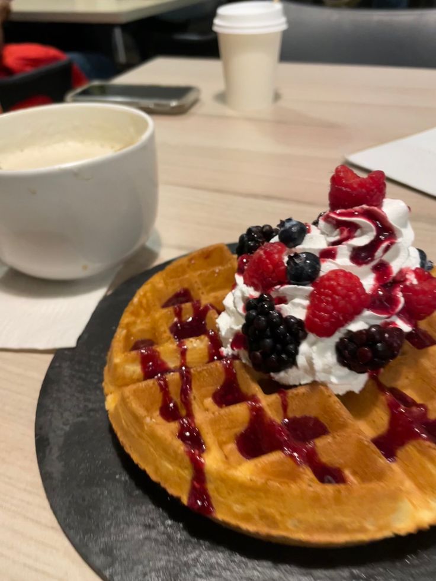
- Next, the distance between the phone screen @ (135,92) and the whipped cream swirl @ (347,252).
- approximately 48 cm
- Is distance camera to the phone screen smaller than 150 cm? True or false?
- true
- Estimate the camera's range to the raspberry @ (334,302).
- approximately 32 cm
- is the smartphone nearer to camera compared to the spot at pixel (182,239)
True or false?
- false
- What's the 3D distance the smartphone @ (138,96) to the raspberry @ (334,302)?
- approximately 49 cm
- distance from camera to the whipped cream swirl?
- approximately 34 cm
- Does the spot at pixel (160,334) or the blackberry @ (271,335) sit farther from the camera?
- the spot at pixel (160,334)
